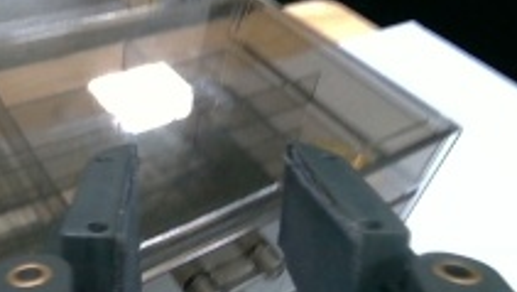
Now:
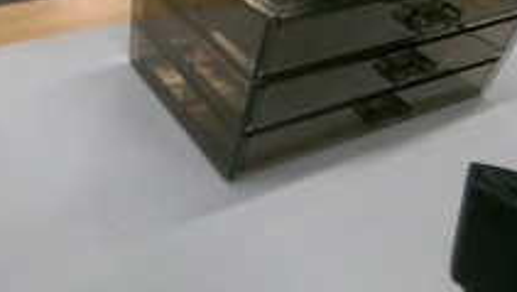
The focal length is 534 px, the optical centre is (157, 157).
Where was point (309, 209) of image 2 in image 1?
out of view
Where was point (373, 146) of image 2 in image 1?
out of view
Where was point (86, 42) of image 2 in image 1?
out of view
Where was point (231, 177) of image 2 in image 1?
out of view
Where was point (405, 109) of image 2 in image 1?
out of view
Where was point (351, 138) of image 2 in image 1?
out of view
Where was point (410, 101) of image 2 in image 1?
out of view
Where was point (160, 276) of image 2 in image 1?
out of view
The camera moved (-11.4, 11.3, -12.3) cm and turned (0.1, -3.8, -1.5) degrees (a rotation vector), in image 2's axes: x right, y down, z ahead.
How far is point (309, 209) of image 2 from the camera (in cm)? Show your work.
Match in image 1: out of view, so can't triangulate
Depth by eye ≈ 29.7 cm
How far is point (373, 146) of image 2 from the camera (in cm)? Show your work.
Match in image 1: out of view, so can't triangulate
Depth by eye ≈ 34.3 cm
